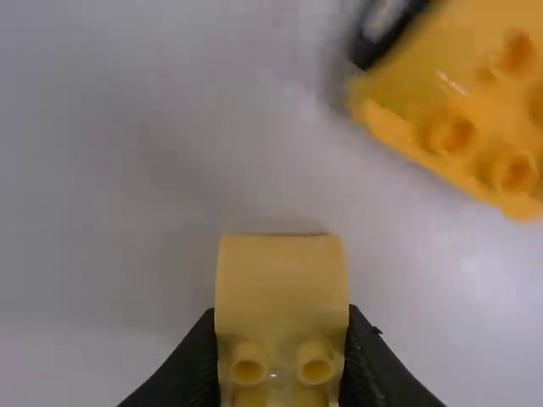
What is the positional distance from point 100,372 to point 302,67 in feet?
0.345

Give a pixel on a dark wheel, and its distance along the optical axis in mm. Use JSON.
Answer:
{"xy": [386, 30], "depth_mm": 62}

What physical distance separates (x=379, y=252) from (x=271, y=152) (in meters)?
0.043

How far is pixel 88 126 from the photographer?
7.4 cm

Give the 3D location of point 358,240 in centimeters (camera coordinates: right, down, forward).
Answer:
(2.2, 0.9, 9.3)

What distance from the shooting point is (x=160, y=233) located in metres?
0.086

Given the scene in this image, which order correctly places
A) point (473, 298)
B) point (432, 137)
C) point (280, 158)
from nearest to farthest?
point (432, 137) → point (280, 158) → point (473, 298)

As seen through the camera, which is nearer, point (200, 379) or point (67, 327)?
point (200, 379)

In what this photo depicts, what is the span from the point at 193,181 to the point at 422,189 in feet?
0.199

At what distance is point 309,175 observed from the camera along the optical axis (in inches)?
3.32

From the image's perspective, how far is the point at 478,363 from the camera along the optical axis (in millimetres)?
118

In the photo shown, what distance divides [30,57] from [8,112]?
1.3cm

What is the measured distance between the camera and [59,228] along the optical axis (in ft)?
0.269

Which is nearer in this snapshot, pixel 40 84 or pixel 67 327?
pixel 40 84

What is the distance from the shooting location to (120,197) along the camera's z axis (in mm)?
81

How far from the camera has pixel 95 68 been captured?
0.229ft

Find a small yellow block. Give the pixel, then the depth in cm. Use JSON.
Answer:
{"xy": [280, 288], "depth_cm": 7.4}

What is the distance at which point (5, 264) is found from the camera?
84mm

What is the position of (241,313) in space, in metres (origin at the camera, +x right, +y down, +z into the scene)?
(-0.008, 0.023, 0.072)
